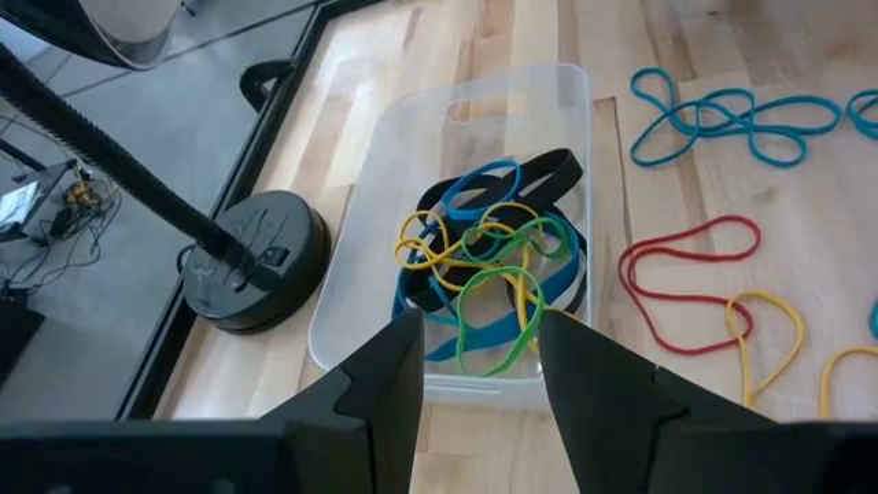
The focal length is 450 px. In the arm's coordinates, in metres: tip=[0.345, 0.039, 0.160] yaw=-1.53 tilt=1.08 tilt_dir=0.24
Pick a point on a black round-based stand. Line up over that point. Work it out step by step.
Black round-based stand: pixel (248, 295)
Where the gripper would land: (571, 475)
Offset right in the picture ≈ -0.211 m
Offset up in the picture ≈ 0.134 m
Picture right, in the arm's axes = (cos(yaw), sin(yaw)) = (cos(-1.53), sin(-1.53)) = (0.041, -0.999)
Picture up, in the arm's axes = (-sin(yaw), cos(yaw)) = (0.999, 0.041)
Move = offset right × picture right + offset up × picture up = -0.211 × (0.041, -0.999) + 0.134 × (0.999, 0.041) = (0.125, 0.216) m
New position = tip + move = (0.345, 0.039) + (0.125, 0.216) = (0.470, 0.255) m
Distance to move = √(0.125² + 0.216²) = 0.250 m
Lined up to begin with (within 0.02 m)? 0.250 ≥ 0.02, so no
